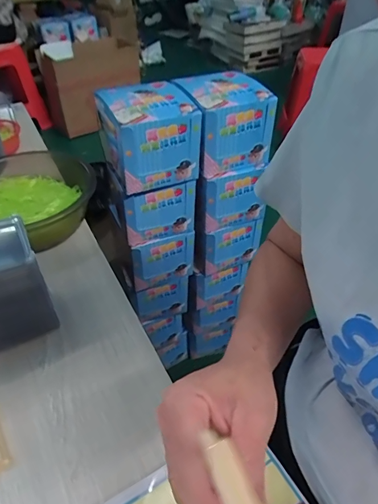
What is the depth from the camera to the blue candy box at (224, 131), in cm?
76.5
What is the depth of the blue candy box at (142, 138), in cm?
71.6
